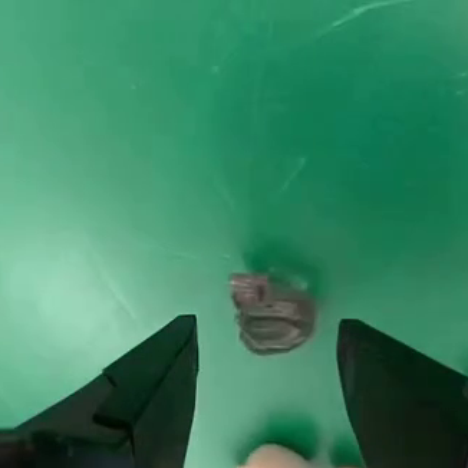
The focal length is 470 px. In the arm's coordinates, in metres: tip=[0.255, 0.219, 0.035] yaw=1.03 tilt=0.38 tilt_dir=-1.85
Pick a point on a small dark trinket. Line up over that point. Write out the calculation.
Small dark trinket: pixel (272, 312)
Spot straight below the gripper: (279, 321)
Gap right in the picture ≈ -0.002 m
Gap up in the picture ≈ 0.002 m
Picture right, in the arm's axes = (cos(yaw), sin(yaw)) = (cos(1.03), sin(1.03)) = (0.515, 0.857)
Picture up, in the arm's axes = (-sin(yaw), cos(yaw)) = (-0.857, 0.515)
Move = gap right * picture right + gap up * picture up = -0.002 * (0.515, 0.857) + 0.002 * (-0.857, 0.515) = (-0.003, -0.001) m
Goal = tip + move = (0.255, 0.219) + (-0.003, -0.001) = (0.252, 0.218) m
Length of the move = sqrt((-0.003)^2 + (-0.001)^2) = 0.003 m
Already lined up (within 0.02 m)? 0.003 < 0.02, so yes
